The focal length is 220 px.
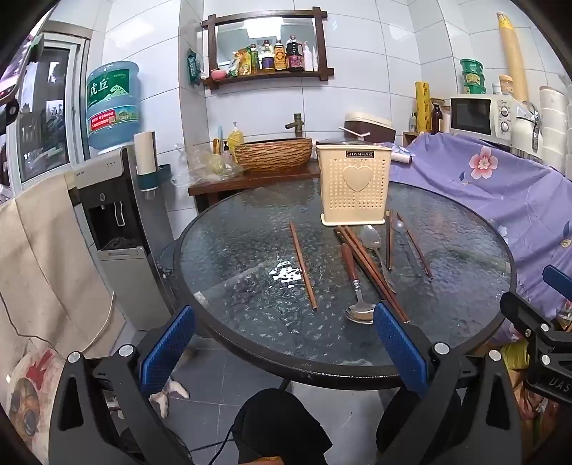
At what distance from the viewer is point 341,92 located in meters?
1.11

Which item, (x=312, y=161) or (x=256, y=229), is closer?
(x=256, y=229)

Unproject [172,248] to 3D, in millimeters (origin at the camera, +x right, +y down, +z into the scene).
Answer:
(-541, 39, 948)

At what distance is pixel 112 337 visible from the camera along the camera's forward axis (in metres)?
0.76

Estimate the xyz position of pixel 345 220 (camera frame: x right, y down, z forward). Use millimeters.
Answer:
(122, -40, 432)

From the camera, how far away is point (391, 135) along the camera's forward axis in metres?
1.04

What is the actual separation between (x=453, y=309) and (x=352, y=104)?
1.36 meters

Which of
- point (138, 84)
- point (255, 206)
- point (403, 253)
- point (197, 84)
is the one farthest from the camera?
point (197, 84)

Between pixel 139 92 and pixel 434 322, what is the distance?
1284 mm

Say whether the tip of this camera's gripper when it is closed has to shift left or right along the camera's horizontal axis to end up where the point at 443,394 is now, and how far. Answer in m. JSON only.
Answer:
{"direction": "right", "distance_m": 0.047}

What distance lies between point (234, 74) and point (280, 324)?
1.29 meters

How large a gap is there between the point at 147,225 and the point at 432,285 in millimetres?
968

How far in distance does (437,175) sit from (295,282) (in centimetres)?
86.4

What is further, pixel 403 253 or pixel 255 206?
pixel 255 206

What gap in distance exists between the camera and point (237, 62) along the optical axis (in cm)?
92.2

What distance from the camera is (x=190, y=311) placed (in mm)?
101

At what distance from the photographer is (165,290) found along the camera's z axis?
890 mm

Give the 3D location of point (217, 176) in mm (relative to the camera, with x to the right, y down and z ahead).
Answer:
(-313, -292, 942)

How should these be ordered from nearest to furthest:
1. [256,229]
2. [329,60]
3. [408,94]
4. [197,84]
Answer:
[256,229] < [197,84] < [329,60] < [408,94]

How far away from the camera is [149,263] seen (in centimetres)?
81.1

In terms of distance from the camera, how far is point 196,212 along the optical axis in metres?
1.01

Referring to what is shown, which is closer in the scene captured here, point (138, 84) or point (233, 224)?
point (233, 224)

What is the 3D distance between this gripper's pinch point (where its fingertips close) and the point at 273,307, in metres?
0.13

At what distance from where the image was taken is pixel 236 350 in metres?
0.21

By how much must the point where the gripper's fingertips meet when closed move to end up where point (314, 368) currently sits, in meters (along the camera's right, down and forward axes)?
(0.026, 0.080, 0.042)

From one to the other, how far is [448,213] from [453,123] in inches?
33.34

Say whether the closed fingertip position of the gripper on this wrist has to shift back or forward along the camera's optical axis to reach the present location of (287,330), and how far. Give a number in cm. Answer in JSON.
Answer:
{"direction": "forward", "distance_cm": 8.9}
